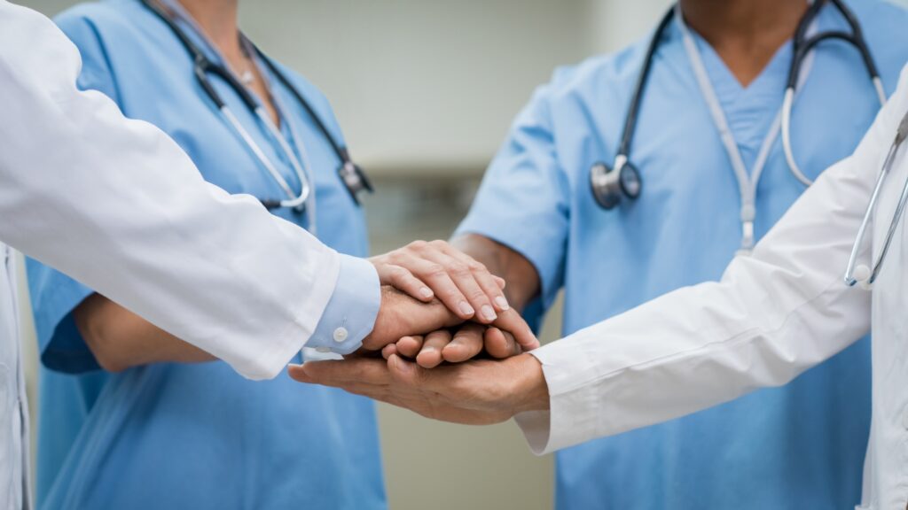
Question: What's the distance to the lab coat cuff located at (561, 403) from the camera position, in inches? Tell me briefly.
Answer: Measured from the camera, the lab coat cuff located at (561, 403) is 41.4 inches away.

